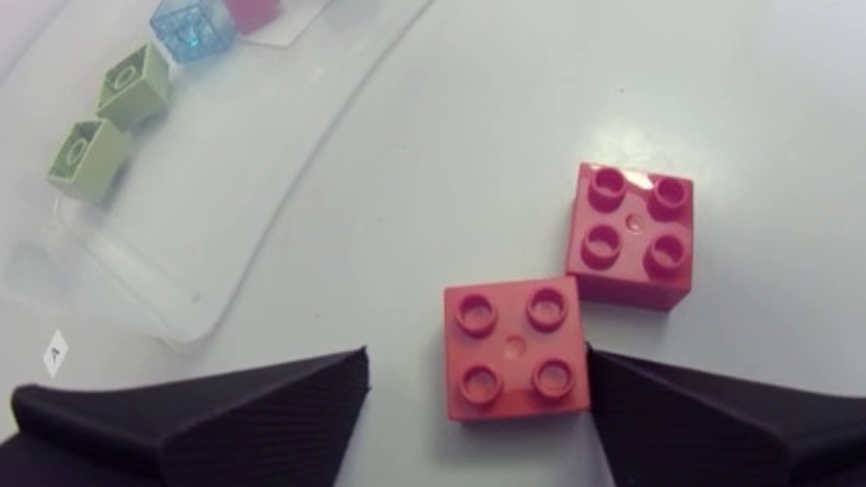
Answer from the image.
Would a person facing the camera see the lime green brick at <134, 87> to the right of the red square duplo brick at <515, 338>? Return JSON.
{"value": "yes"}
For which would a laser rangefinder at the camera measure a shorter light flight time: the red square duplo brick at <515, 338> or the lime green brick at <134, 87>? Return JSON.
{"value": "the red square duplo brick"}
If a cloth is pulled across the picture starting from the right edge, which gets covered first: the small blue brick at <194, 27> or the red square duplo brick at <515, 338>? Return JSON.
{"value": "the red square duplo brick"}
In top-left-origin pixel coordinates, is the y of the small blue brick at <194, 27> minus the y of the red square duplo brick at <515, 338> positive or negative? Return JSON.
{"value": "negative"}
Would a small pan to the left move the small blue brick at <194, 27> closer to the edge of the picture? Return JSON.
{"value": "no"}
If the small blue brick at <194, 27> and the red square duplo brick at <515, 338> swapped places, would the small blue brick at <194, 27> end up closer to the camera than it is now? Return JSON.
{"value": "yes"}
